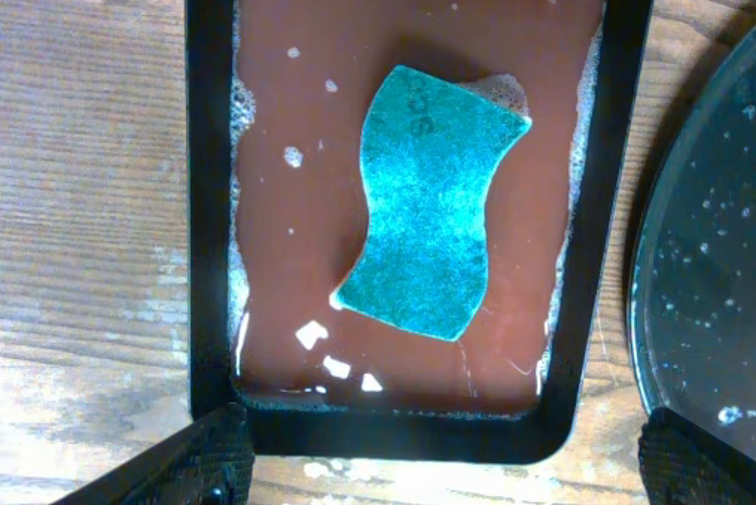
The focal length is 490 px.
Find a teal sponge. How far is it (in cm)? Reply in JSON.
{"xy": [420, 209], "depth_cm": 22.2}
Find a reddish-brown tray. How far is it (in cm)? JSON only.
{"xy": [212, 216], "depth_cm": 22.7}
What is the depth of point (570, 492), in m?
0.306
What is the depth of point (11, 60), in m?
0.217
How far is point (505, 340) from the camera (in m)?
0.271
